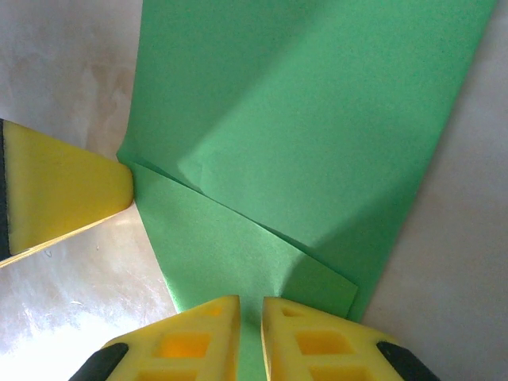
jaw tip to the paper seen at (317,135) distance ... 0.05 m.
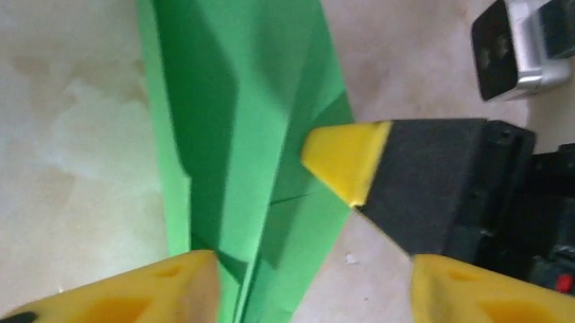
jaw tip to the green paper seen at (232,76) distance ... 0.07 m.
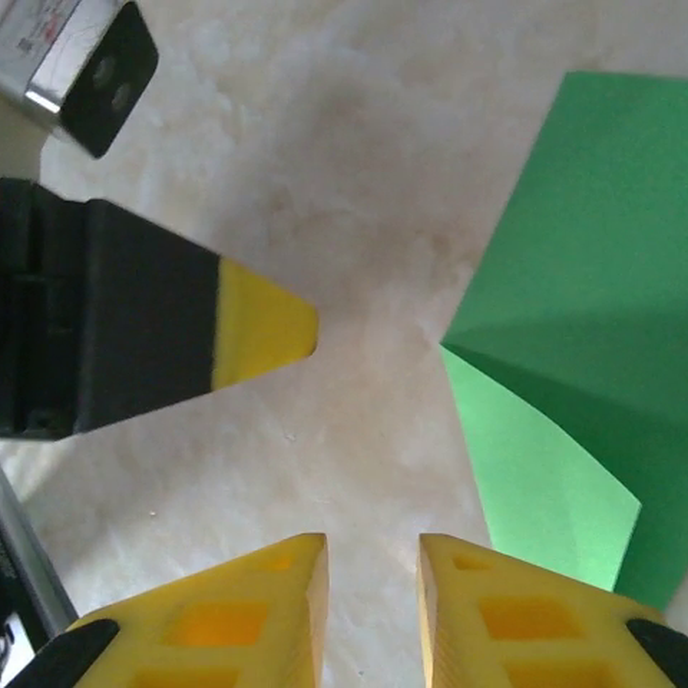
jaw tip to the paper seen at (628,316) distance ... 0.12 m.
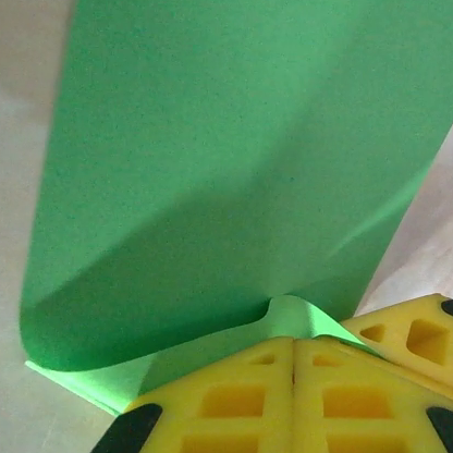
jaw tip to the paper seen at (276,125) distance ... 0.05 m.
